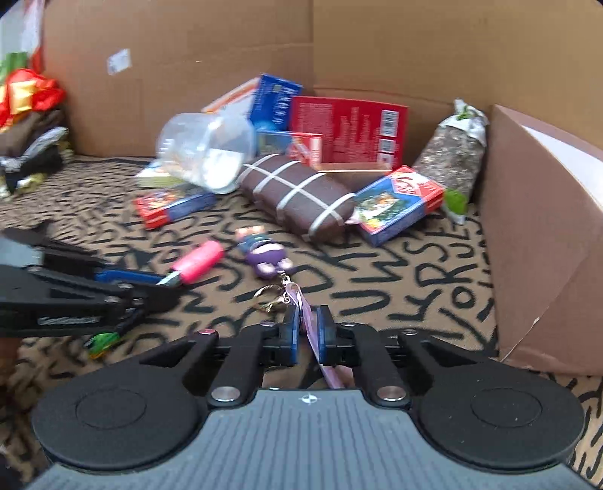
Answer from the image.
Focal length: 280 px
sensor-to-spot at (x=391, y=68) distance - 281 mm
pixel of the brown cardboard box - (x=534, y=234)
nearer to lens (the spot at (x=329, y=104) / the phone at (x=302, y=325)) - Not in view
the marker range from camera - 212 mm
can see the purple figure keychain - Yes
